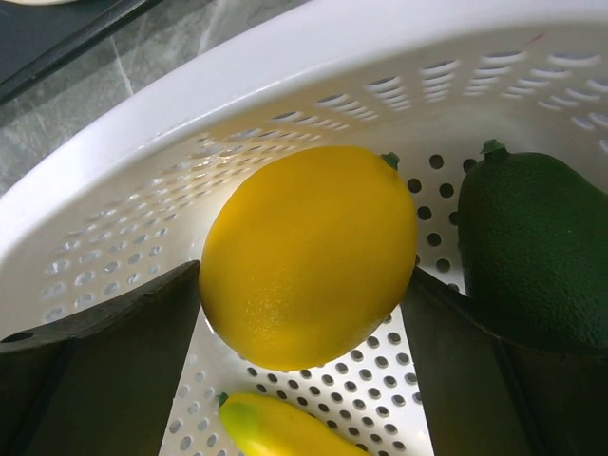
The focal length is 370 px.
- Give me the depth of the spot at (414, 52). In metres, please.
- 0.064 m
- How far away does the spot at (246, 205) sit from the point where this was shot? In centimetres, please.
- 11.8 cm
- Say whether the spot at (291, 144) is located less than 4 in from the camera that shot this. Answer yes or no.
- no
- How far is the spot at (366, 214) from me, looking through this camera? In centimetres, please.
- 11.2 cm
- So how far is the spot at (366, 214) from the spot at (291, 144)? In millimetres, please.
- 41 mm
